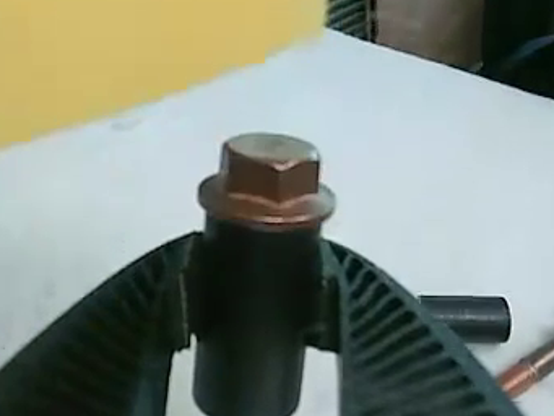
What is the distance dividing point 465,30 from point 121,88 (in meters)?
1.521

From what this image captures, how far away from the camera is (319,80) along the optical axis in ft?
1.749

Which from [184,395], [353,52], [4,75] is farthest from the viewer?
[353,52]

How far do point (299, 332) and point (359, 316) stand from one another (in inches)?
0.73

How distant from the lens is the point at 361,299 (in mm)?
114

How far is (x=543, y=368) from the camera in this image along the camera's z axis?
283 mm

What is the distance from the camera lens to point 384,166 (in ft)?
1.403

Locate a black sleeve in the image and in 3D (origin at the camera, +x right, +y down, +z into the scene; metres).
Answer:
(254, 330), at (-0.004, 0.020, 0.124)

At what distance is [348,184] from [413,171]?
0.042 m

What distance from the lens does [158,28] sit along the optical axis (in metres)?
0.088

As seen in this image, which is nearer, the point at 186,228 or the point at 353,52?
the point at 186,228

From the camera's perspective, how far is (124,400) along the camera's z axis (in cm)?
9.2

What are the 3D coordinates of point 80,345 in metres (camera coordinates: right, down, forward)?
(-0.027, 0.018, 0.101)

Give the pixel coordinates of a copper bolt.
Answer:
(267,181)

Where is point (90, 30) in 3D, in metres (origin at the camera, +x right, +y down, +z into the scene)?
(-0.021, -0.020, 0.080)

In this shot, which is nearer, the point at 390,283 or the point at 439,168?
the point at 390,283

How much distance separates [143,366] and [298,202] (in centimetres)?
3.7

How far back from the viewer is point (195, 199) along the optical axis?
397 mm

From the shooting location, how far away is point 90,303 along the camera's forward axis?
0.363 feet
